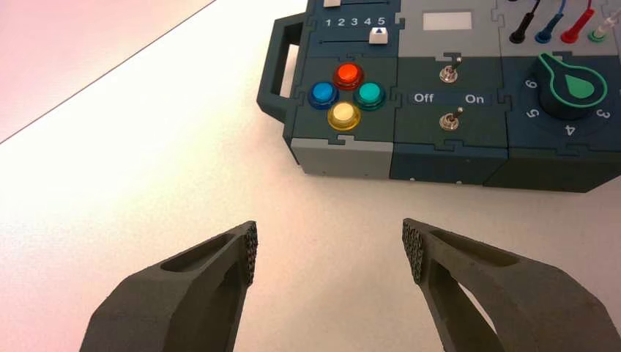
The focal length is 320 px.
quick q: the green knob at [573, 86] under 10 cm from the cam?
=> No.
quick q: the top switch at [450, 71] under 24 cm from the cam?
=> No.
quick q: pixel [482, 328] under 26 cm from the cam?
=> Yes.
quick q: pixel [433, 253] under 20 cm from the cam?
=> Yes.
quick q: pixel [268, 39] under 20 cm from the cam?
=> No.
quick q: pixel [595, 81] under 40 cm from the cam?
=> Yes.
